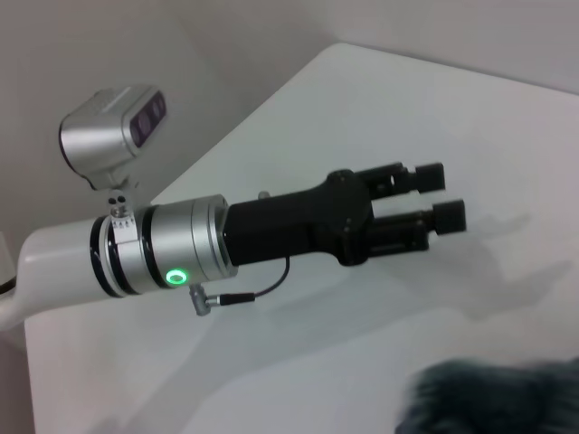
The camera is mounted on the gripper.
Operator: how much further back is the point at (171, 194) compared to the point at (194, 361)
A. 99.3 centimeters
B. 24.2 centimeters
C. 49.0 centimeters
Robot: B
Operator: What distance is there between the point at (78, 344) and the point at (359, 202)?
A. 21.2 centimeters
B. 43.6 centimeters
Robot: B
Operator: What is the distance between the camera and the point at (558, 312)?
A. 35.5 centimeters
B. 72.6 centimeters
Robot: A
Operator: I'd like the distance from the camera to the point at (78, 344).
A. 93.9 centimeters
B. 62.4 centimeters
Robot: B
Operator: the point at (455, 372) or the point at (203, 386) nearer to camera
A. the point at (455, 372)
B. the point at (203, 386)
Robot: A
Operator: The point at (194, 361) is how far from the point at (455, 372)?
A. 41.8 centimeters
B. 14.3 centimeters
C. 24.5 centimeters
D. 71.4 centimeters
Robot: C
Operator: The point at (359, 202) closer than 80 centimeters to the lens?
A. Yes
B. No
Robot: A
